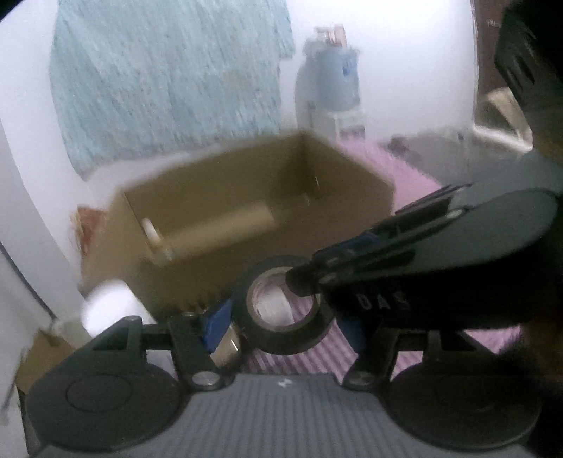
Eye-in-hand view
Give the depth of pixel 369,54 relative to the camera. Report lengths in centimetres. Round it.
It's 133 centimetres away.
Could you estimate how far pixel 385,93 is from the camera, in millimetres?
It's about 1537 millimetres away.
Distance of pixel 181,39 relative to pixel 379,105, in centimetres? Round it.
About 134 centimetres, straight-line.
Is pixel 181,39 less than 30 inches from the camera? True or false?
False
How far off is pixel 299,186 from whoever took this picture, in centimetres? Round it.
Depth: 44 centimetres.
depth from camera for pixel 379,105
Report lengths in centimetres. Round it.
I'd estimate 158 centimetres.
